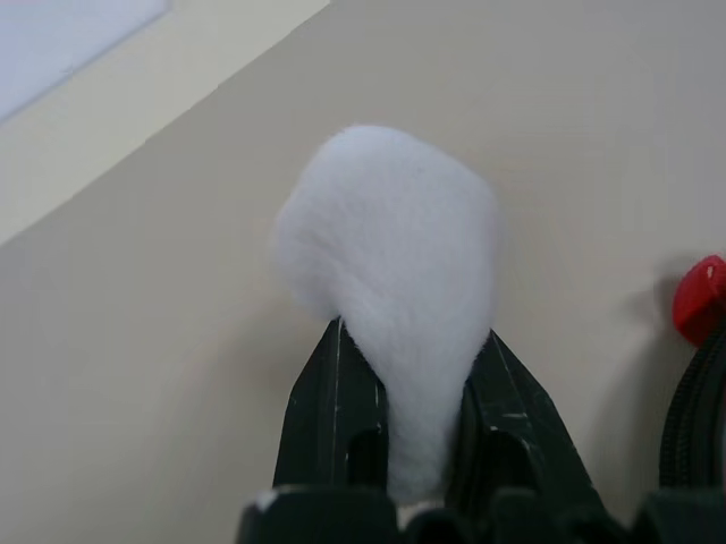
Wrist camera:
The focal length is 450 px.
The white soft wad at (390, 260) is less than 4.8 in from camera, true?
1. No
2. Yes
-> 2. Yes
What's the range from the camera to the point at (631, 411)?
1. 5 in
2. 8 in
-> 1. 5 in
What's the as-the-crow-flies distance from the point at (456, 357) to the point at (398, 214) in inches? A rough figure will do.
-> 1 in.
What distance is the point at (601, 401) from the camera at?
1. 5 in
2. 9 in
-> 1. 5 in
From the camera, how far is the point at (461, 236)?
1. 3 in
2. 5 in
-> 1. 3 in
